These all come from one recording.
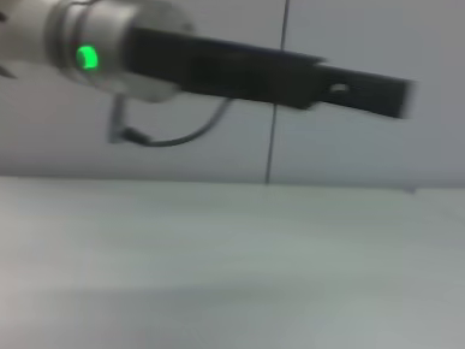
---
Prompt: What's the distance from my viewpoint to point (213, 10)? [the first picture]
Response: 87.2 centimetres

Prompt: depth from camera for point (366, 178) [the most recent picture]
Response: 98.9 centimetres

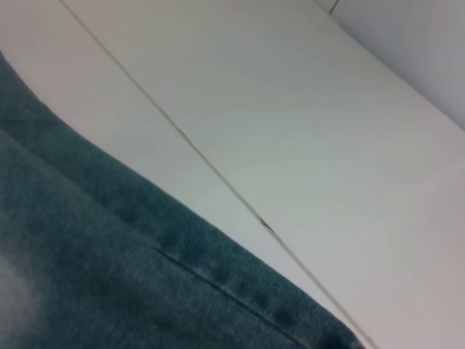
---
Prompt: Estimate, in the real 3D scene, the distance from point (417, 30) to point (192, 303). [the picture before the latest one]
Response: 53.7 centimetres

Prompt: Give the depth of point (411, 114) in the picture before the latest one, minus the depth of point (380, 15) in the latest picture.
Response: 29.7 centimetres

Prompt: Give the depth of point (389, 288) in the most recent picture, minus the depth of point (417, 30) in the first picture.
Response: -56.2 centimetres

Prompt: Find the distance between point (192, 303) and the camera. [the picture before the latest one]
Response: 55.8 centimetres

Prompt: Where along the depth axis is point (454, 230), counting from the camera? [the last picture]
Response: 48.9 centimetres

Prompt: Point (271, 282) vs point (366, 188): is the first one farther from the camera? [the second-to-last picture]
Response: no

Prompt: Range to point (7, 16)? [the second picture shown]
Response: 40.8 centimetres

